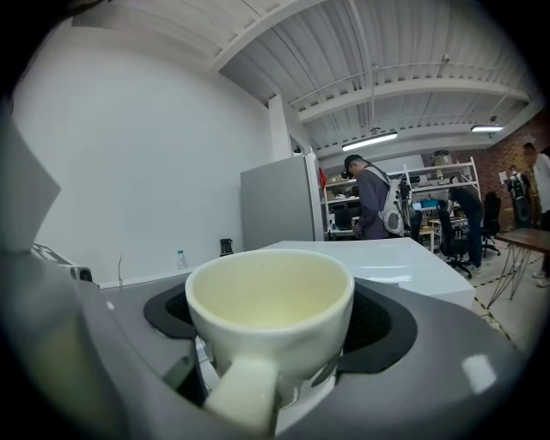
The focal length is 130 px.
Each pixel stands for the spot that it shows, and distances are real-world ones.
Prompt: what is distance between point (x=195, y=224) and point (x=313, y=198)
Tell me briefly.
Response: 70.9cm

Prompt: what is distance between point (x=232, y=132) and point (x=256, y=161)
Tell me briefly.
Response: 35.8cm

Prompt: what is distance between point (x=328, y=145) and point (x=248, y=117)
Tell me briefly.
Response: 259.6cm

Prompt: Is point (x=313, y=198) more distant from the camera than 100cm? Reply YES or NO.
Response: NO.

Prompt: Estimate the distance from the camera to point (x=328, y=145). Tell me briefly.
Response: About 302.5cm.

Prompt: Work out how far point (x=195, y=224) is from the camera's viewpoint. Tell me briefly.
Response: Its depth is about 71.9cm.

